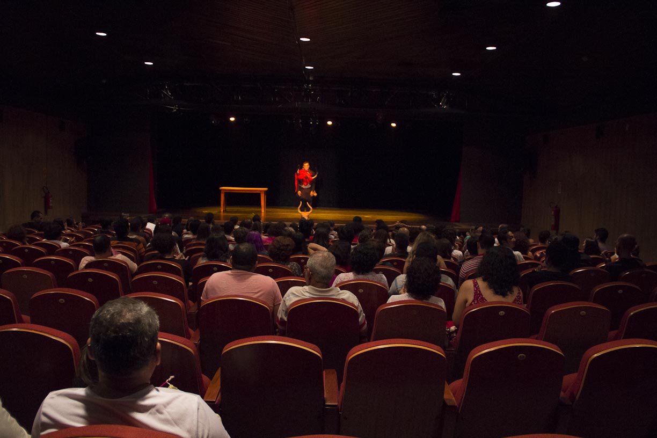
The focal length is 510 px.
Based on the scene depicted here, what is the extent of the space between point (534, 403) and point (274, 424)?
1.11 meters

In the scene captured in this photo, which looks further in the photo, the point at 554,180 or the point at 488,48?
the point at 554,180

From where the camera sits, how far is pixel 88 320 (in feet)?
9.95

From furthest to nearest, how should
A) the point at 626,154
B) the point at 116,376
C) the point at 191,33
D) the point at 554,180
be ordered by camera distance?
1. the point at 554,180
2. the point at 626,154
3. the point at 191,33
4. the point at 116,376

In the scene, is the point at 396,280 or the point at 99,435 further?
the point at 396,280

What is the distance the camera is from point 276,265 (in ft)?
15.0

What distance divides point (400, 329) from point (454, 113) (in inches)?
445

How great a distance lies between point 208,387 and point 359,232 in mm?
5201

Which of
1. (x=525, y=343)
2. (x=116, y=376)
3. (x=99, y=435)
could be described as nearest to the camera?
(x=99, y=435)

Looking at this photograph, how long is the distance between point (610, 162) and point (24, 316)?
11.8 m

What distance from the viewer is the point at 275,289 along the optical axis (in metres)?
3.70

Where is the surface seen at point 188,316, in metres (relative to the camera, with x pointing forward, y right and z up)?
(3.85, -1.06, -0.74)

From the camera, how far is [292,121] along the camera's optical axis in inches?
651

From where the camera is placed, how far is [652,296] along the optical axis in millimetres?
3912

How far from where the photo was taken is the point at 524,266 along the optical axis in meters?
5.47

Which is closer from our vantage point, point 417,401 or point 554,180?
point 417,401

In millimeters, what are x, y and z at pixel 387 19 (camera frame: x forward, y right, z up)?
(7383, 853, 2895)

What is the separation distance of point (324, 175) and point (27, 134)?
10.1 metres

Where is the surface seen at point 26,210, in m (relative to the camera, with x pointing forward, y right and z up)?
(12.69, -7.53, 0.21)

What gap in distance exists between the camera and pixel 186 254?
617 cm

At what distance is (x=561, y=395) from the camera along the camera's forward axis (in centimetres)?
228

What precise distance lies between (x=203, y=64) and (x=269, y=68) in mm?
1482

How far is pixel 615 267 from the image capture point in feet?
16.5
